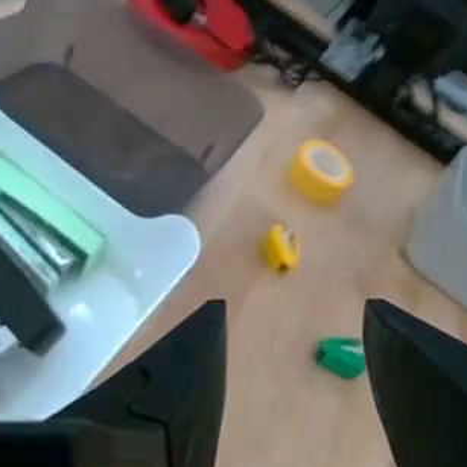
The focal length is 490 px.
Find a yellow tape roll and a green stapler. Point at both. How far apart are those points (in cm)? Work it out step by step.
Yellow tape roll: at (320, 169), depth ≈ 46.5 cm
Green stapler: at (17, 218), depth ≈ 27.9 cm
Difference across the image ≈ 20.5 cm
Depth difference = 46.5 − 27.9 = 18.6 cm
Distance = √(difference across the image² + depth difference²) = √(20.5² + 18.6²) = 27.7 cm
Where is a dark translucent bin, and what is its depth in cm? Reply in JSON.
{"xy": [137, 125], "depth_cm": 42.0}
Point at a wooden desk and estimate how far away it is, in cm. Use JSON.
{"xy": [259, 180], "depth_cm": 45.0}
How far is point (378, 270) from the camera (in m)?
0.45
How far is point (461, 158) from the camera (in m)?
0.49
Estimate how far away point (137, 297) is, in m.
0.31
